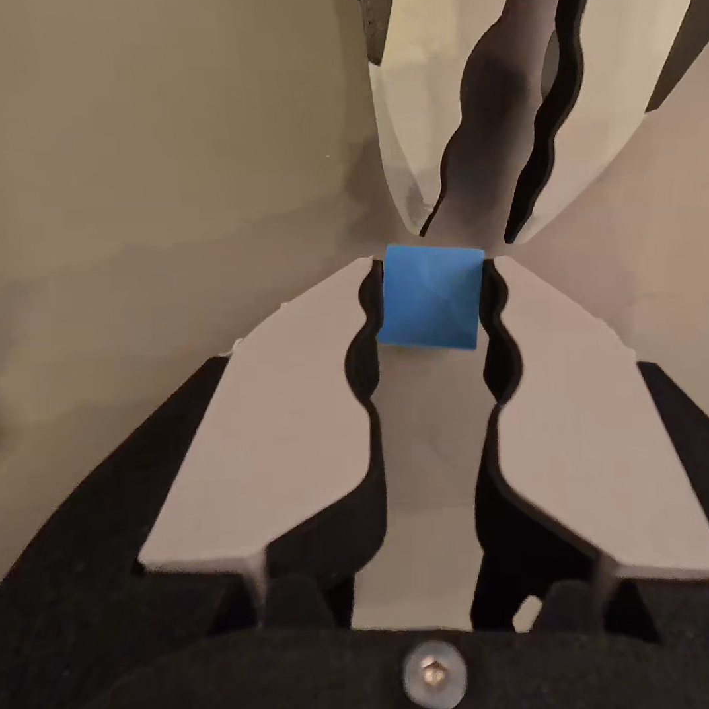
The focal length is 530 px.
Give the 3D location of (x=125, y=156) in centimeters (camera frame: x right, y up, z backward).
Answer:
(-7.6, 6.9, -18.9)

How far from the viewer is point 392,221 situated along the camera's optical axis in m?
0.187

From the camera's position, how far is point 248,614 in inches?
2.76

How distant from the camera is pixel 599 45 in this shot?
0.391ft

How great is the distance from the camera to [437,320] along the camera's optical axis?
0.428 feet

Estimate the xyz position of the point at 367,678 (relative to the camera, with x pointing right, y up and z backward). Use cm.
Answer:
(0.2, -2.9, -5.2)

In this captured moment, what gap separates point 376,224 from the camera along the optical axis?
0.188 meters

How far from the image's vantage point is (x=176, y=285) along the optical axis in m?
0.191

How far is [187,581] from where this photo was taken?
0.219 ft

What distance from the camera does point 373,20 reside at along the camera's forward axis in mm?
118

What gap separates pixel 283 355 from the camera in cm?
9.6

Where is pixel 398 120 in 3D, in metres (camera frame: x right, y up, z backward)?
(0.012, 0.062, -0.134)
